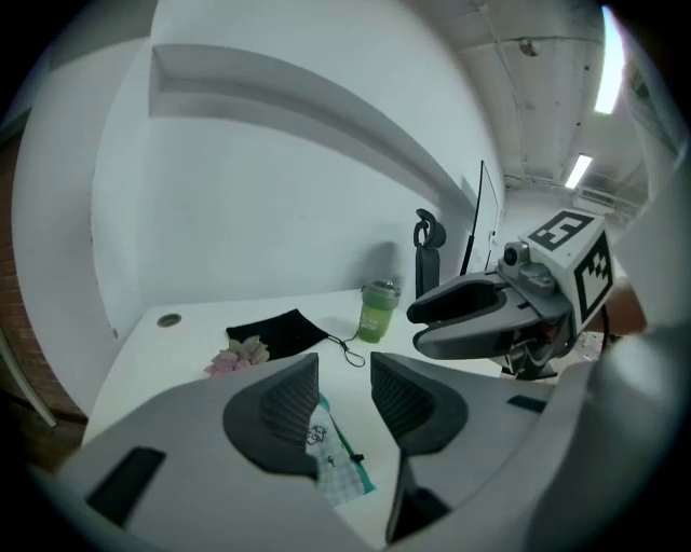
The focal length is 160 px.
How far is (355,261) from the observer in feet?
2.561

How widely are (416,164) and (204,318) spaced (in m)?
1.187

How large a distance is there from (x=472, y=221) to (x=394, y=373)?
2338 millimetres

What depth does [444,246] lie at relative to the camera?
129.9cm

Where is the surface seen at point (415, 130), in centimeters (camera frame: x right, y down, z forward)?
(31.9, -65.3, 56.1)

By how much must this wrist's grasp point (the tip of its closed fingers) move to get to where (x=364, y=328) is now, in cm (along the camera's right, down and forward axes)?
(4.0, 7.7, 27.2)

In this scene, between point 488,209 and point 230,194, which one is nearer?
point 230,194

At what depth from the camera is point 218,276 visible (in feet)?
1.488

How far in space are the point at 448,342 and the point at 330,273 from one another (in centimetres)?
62.8

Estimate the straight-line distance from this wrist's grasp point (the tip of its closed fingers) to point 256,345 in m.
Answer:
0.174

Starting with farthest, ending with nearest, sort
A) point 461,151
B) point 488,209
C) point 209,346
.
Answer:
point 488,209 > point 461,151 > point 209,346

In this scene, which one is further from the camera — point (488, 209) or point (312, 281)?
point (488, 209)

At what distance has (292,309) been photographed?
17.51 inches

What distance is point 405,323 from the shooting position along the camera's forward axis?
1.611 feet

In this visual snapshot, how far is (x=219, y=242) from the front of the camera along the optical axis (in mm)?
432

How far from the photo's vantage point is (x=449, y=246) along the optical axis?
137.5 cm

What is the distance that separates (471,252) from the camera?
0.945 m

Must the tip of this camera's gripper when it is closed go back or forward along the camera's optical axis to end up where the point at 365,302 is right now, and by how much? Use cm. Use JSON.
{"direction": "forward", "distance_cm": 26.0}

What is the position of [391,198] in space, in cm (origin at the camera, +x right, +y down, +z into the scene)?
(24.8, -40.4, 80.4)

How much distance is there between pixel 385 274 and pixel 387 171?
0.562 meters

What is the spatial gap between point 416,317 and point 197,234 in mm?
589

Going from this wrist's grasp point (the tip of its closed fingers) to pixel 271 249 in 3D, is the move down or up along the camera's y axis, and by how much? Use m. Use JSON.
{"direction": "up", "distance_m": 0.141}

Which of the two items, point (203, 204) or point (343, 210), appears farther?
point (343, 210)

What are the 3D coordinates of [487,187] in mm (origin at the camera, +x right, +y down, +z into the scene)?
(1157, -713, 974)

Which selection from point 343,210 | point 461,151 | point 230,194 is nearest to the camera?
point 230,194

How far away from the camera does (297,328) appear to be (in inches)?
14.96

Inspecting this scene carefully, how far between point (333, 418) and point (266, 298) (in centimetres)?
48.3
